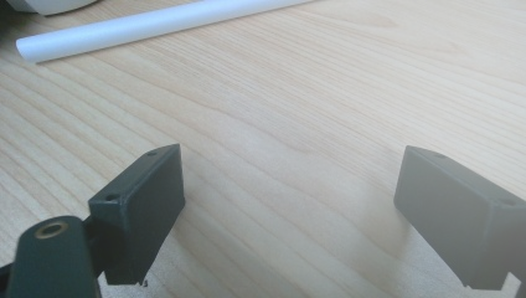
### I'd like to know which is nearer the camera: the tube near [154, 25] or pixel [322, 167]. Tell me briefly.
Pixel [322, 167] is in front.

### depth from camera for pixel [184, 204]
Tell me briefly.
Looks like 100 millimeters.

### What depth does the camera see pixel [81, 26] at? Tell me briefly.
Estimated at 133 millimeters.

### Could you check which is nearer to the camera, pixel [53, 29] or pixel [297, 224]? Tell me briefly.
Pixel [297, 224] is nearer.

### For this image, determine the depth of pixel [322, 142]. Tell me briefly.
112 millimeters, roughly.

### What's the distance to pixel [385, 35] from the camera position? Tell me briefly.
141 millimeters, roughly.

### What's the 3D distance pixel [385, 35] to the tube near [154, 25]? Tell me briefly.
I'd say 120 millimeters.

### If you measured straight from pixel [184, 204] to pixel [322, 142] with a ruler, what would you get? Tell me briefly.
Roughly 60 millimeters.

